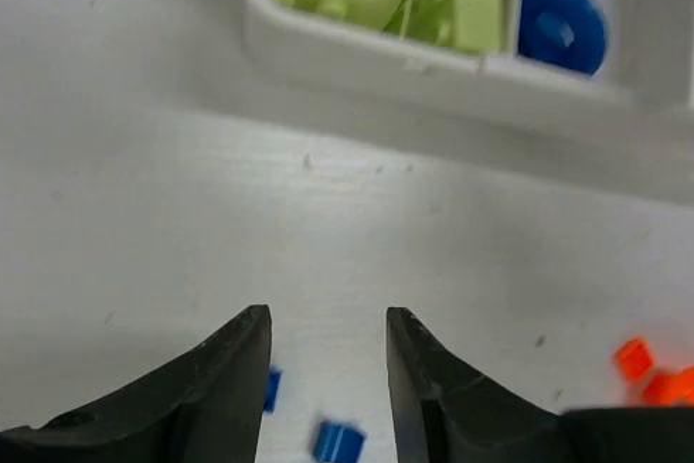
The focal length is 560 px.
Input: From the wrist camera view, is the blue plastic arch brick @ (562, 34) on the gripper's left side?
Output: no
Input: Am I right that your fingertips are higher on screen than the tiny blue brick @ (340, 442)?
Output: Yes.
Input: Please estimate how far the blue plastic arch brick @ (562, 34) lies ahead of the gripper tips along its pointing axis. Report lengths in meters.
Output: The blue plastic arch brick @ (562, 34) is 0.129m ahead.
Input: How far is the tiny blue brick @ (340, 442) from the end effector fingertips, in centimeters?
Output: 8.4cm in a straight line.
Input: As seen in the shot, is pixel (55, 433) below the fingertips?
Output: Yes.
